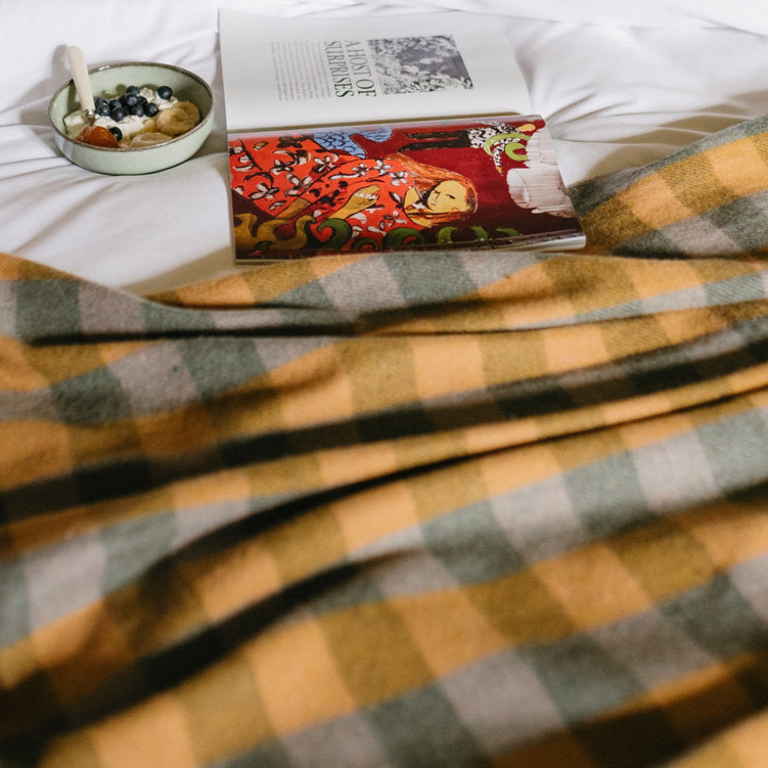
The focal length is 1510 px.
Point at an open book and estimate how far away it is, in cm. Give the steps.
Position in the image: (382, 138)
Endpoints: (226, 106), (557, 171)
Size in the image = √((557 - 226)² + (171 - 106)²) = 337 px
True size ≈ 30.7 cm
Distance = focal length · true size / size in the image = 1510 · 30.7 / 337 = 137.6 cm
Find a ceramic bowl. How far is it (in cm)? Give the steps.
Position in the image: (150, 153)
Endpoints: (53, 133), (212, 103)
Size in the image = √((212 - 53)² + (133 - 103)²) = 162 px
True size ≈ 14.5 cm
Distance = focal length · true size / size in the image = 1510 · 14.5 / 162 = 135.2 cm
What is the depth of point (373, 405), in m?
1.094
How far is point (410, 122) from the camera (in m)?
1.414
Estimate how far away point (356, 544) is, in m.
1.010
